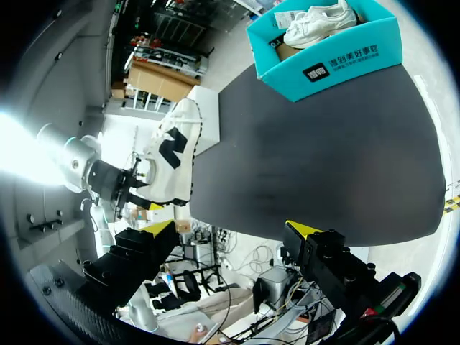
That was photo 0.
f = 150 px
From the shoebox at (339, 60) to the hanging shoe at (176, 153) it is 43.1 centimeters.
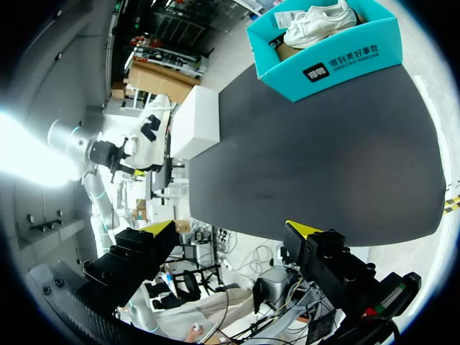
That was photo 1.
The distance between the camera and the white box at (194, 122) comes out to 65.0 centimeters.
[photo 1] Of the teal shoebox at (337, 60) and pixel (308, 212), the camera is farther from pixel (308, 212).
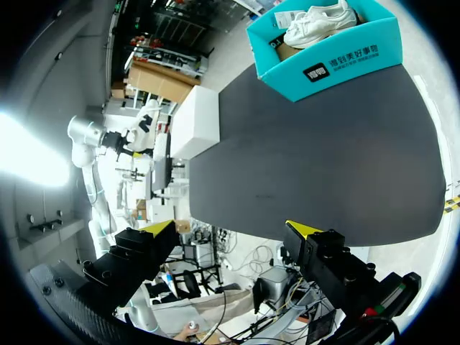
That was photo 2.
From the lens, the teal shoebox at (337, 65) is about 21.7 centimeters away.
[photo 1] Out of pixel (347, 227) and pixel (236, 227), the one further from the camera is pixel (236, 227).
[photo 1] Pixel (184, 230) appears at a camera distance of 273.4 centimeters.
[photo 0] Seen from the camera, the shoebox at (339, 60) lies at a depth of 20.4 centimeters.
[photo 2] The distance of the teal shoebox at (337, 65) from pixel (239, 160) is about 48.1 centimeters.
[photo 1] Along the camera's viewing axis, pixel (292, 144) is 41.0 centimeters out.
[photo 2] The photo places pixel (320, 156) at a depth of 33.9 centimeters.
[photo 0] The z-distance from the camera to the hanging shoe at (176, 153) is 32.7 centimeters.
